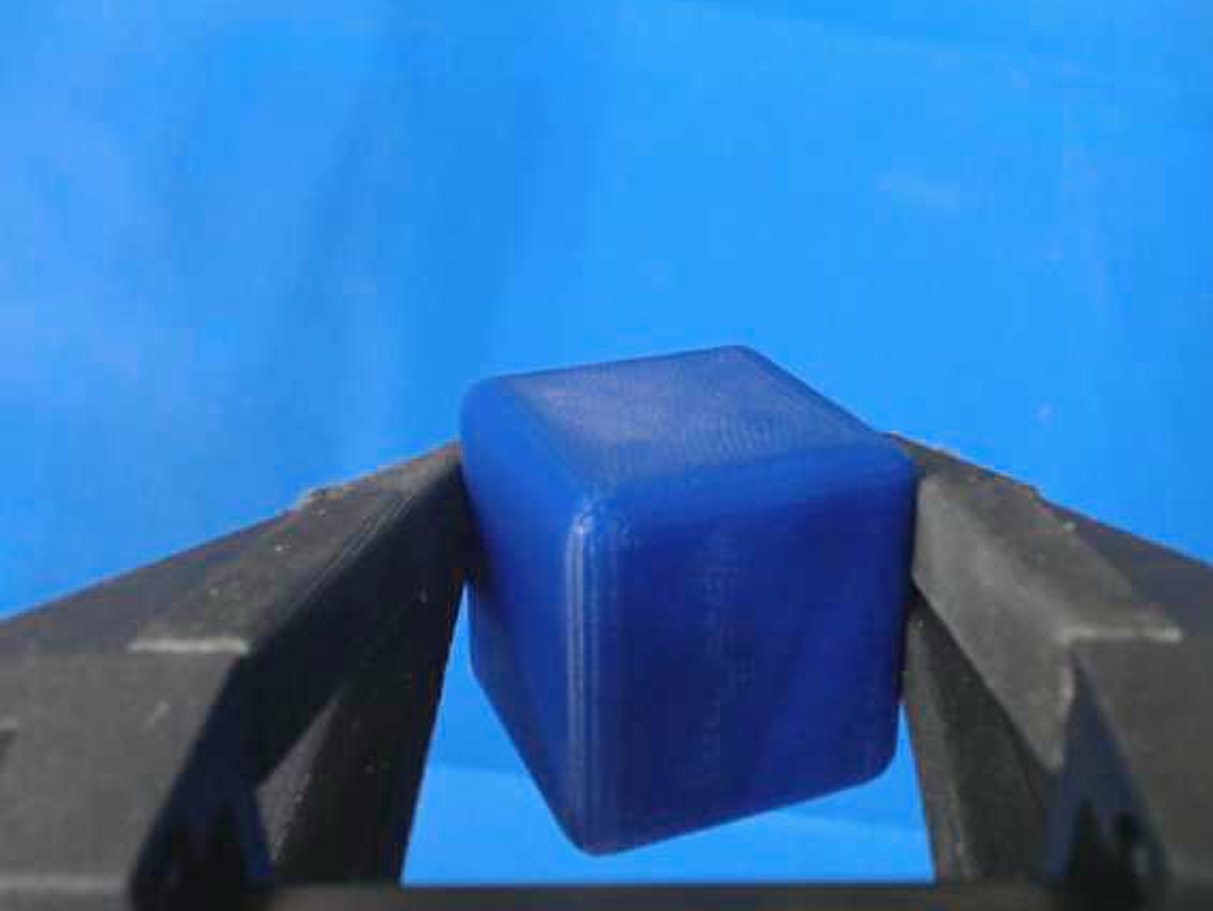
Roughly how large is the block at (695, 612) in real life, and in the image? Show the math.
True size: about 5.0 cm
Edges: (683, 354), (705, 827)
Size in the image = sqrt((705 - 683)^2 + (827 - 354)^2) = 474 px
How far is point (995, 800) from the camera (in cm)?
11.8
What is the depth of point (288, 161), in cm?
46.0
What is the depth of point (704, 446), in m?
0.130
